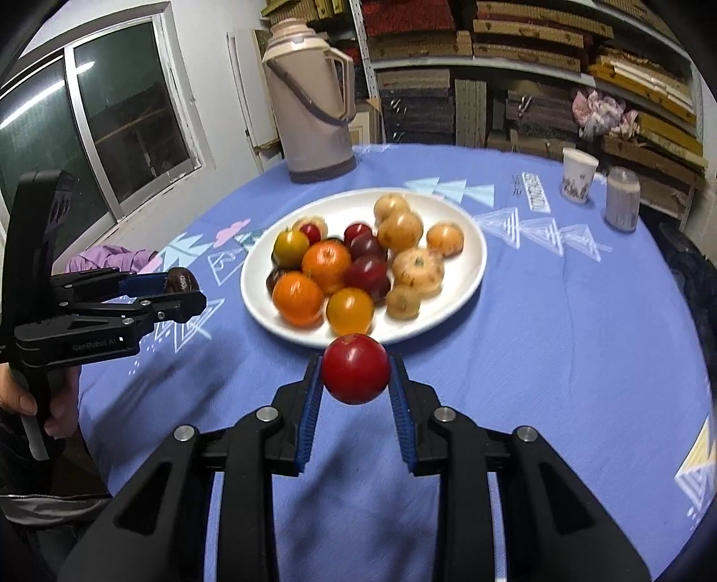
The 3D distance between the small red fruit near (356, 368) and the dark fruit near (182, 280) comes to 5.8in.
The true width of the small red fruit near (356, 368) is 1.1in.
The image puts the dark fruit near (182, 280) at a depth of 6.7in.
The range from the camera to the small red fruit near (356, 368) is 4.1in.
